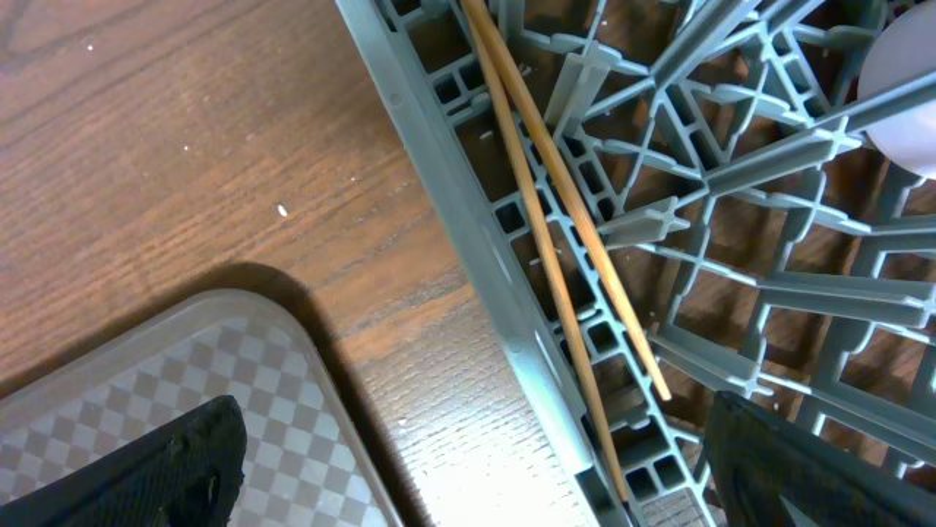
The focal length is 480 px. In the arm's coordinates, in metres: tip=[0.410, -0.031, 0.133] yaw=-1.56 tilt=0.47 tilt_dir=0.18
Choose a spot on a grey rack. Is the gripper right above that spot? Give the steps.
Grey rack: pixel (736, 371)
Going straight down, the gripper lands at: (490, 341)
Error right in the image ≈ 0.079 m
Error up in the image ≈ 0.004 m
Image right, in the arm's axes = (cos(yaw), sin(yaw)) = (cos(-1.56), sin(-1.56)) = (0.011, -1.000)
Image up, in the arm's axes = (-sin(yaw), cos(yaw)) = (1.000, 0.011)
Move = error right * image right + error up * image up = 0.079 * (0.011, -1.000) + 0.004 * (1.000, 0.011) = (0.005, -0.079) m
Goal = tip + move = (0.410, -0.031) + (0.005, -0.079) = (0.415, -0.110) m
Length of the move = sqrt(0.005^2 + (-0.079)^2) = 0.079 m
Lined up (within 0.02 m)? 0.079 >= 0.02, so no
